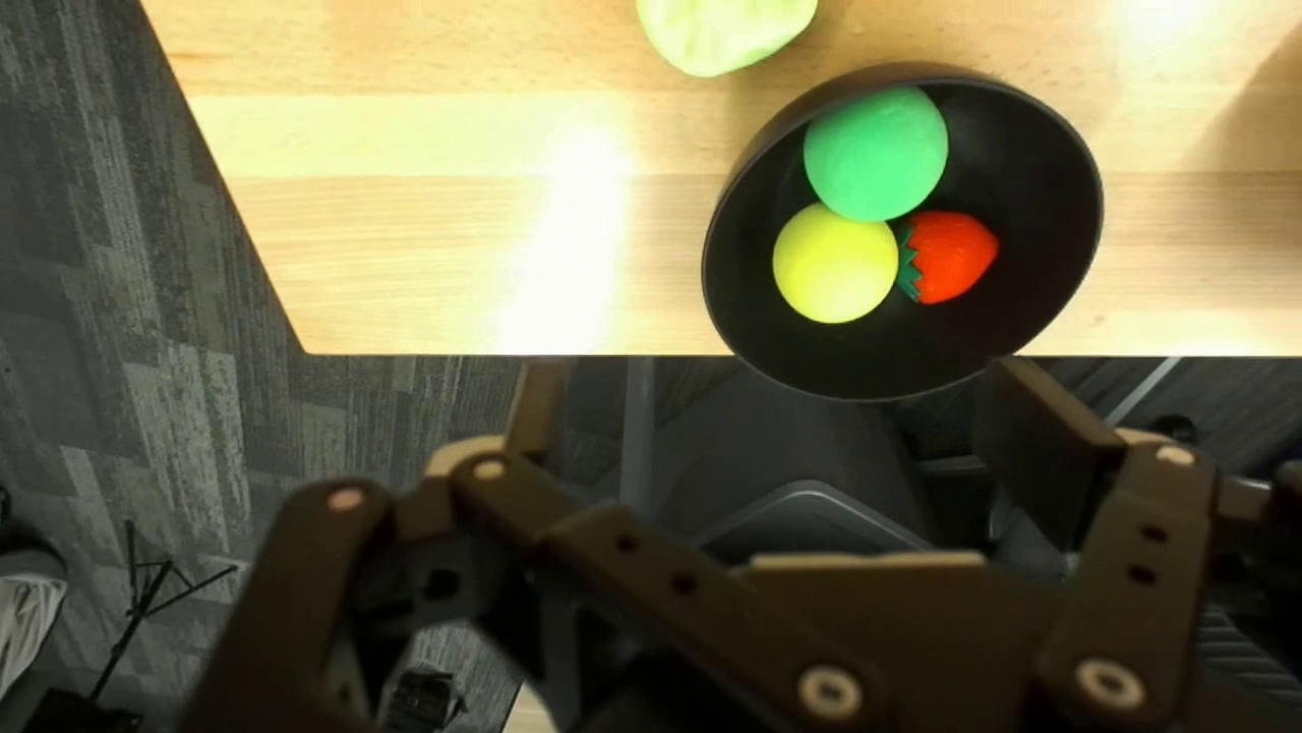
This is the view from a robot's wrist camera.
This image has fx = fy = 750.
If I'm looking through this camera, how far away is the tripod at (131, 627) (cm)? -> 211.1 cm
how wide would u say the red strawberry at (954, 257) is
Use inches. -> 1.6 in
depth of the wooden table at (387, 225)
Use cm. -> 39.6 cm
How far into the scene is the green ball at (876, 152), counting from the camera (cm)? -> 29.5 cm
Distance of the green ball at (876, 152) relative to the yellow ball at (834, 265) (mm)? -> 57 mm
